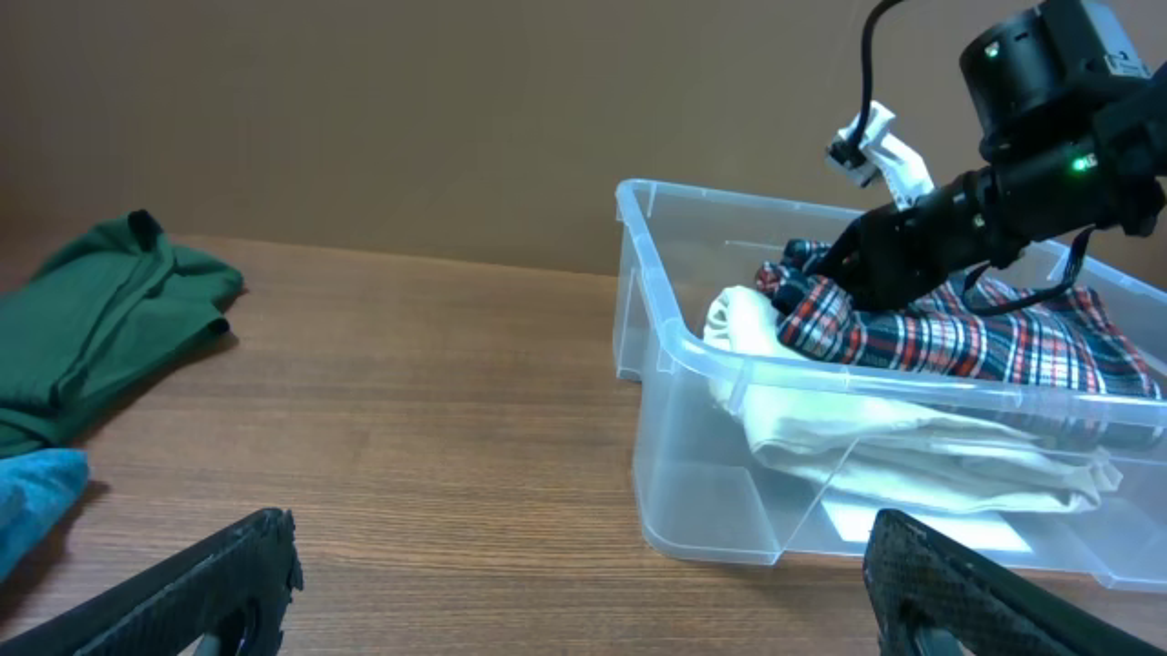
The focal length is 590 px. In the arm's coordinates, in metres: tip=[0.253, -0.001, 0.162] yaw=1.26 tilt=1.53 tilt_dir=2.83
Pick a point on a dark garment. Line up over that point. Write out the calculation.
Dark garment: pixel (112, 312)
Going straight down, the gripper lands: below the image
Error right in the image: about -0.283 m
Error up in the image: about 0.262 m
Image right, in the arm's axes = (cos(yaw), sin(yaw)) = (cos(1.26), sin(1.26)) = (0.306, 0.952)
Image up, in the arm's axes = (-sin(yaw), cos(yaw)) = (-0.952, 0.306)
Move = error right * image right + error up * image up = -0.283 * (0.306, 0.952) + 0.262 * (-0.952, 0.306) = (-0.336, -0.189) m
Goal = tip + move = (0.253, -0.001) + (-0.336, -0.189) = (-0.083, -0.190) m
Length of the move = sqrt((-0.336)^2 + (-0.189)^2) = 0.386 m
Lined up already (within 0.02 m)? 0.386 >= 0.02, so no
